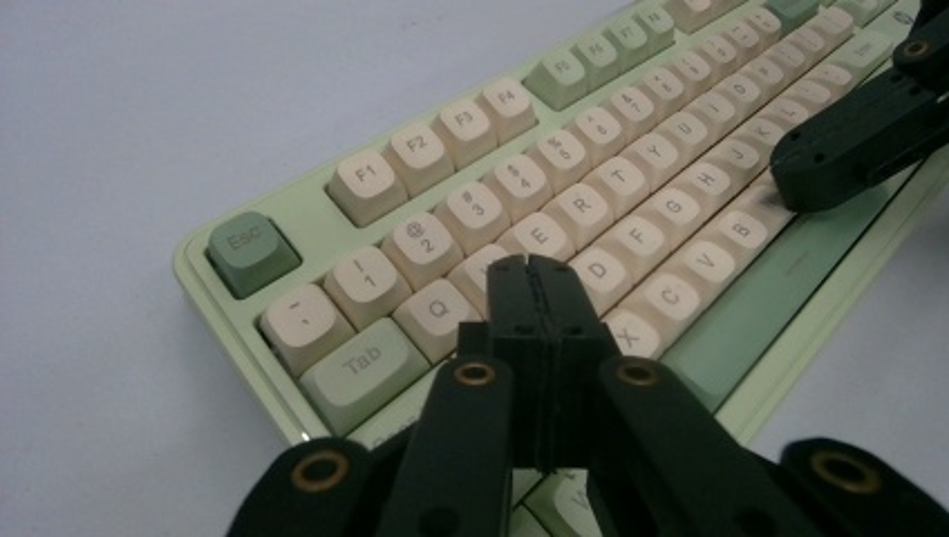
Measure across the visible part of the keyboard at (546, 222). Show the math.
Real size: about 23.7 cm
Endpoints: (197, 229), (915, 216)
Size in the image = sqrt((915 - 197)^2 + (229 - 216)^2) = 718 px
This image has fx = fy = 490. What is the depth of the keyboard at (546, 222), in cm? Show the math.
Distance = focal length * real size / size in the image = 490 * 23.7 / 718 = 16.2 cm
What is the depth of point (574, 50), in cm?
18.4
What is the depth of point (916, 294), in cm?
17.7
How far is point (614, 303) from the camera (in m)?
0.137
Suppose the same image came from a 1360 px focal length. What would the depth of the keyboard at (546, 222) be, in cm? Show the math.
Distance = focal length * real size / size in the image = 1360 * 23.7 / 718 = 44.9 cm
